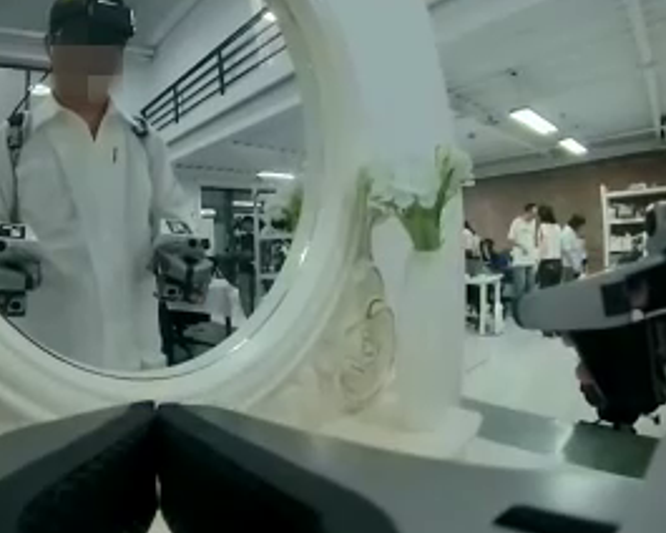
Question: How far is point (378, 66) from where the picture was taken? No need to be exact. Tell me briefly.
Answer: Roughly 618 mm from the viewpoint.

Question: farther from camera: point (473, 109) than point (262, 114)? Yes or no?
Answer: Yes.

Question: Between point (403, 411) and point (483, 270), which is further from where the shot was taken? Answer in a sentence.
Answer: Point (483, 270) is deeper.

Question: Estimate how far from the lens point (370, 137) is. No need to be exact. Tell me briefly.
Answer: Close to 526 mm.

